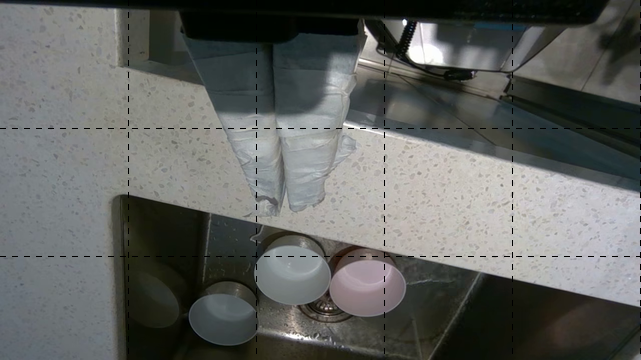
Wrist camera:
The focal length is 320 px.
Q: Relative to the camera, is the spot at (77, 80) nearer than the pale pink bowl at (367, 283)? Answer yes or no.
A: yes
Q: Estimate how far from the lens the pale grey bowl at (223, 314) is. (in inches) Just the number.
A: 23.4
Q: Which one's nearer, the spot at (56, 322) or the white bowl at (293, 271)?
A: spot at (56, 322)
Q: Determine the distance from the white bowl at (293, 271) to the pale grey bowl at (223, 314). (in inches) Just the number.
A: 6.4
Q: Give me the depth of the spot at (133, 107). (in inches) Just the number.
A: 8.9
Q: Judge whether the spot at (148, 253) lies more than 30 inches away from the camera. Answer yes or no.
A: no
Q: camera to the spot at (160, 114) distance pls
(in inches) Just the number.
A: 9.0
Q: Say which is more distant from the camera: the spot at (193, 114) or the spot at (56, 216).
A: spot at (56, 216)
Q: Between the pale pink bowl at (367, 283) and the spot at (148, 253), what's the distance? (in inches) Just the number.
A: 14.4
